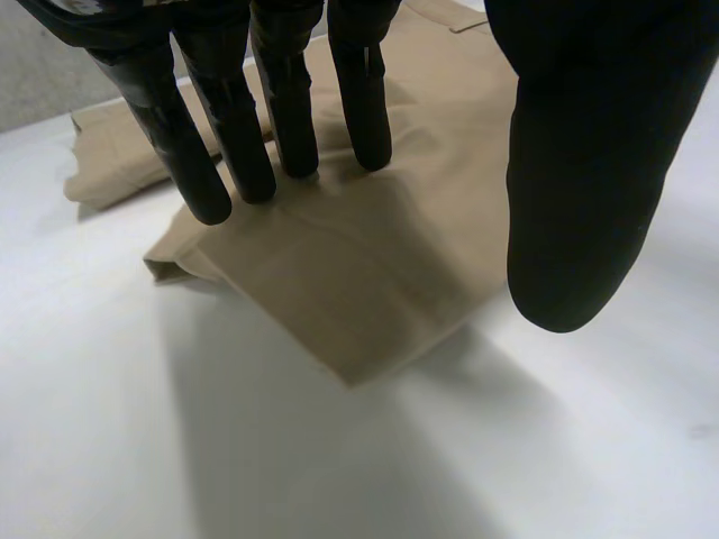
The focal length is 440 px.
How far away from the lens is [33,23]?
57.7cm

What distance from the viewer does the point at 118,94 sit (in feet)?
2.144

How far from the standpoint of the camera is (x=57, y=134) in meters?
0.539

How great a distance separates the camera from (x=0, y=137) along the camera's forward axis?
0.587 metres

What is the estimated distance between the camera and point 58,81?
0.615 m

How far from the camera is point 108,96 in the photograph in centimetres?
64.9

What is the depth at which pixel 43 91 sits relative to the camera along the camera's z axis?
2.009ft

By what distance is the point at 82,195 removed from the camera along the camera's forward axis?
0.276 m
